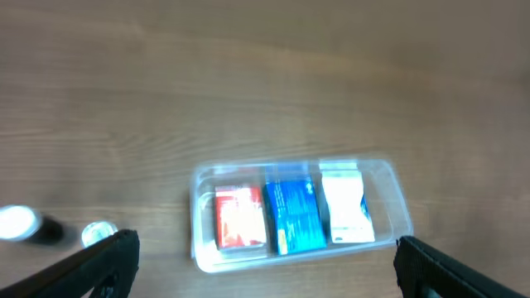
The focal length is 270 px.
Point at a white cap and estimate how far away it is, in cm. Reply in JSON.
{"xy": [21, 219], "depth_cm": 26.7}
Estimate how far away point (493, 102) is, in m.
0.765
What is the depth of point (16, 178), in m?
0.375
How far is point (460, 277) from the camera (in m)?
0.064
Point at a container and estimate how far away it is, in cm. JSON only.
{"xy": [247, 174], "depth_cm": 47.1}
